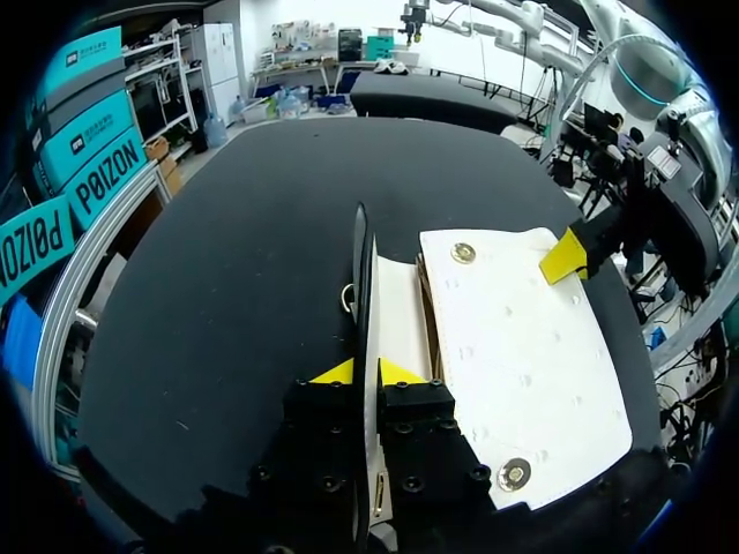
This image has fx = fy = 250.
Operator: The spot at pixel 312,379 or the spot at pixel 476,226: which one is farther away from the camera?
Robot: the spot at pixel 476,226
Operator: Report the point-to-point distance between the spot at pixel 312,379 and the spot at pixel 409,407. No need to be exact.
Robot: around 0.10 m
Operator: Which is farther from the spot the photo was taken from, the spot at pixel 251,447 or the spot at pixel 409,407?
Robot: the spot at pixel 251,447
Operator: Compute the norm of the vector from the spot at pixel 251,447 to the spot at pixel 476,226. No need to be exact.
Robot: around 0.29 m
